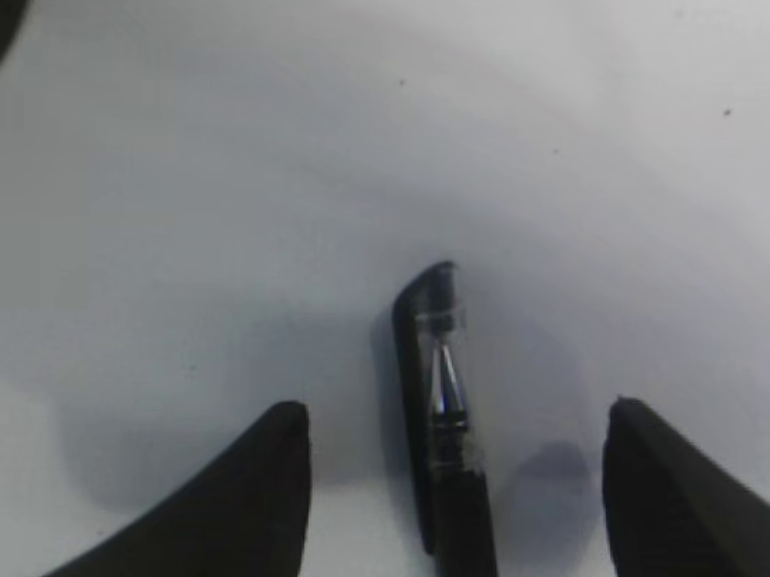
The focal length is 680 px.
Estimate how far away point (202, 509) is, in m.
0.084
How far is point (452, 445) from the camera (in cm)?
12.1
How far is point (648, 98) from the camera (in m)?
0.131
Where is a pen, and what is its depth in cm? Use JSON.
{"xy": [427, 313], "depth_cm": 12.1}
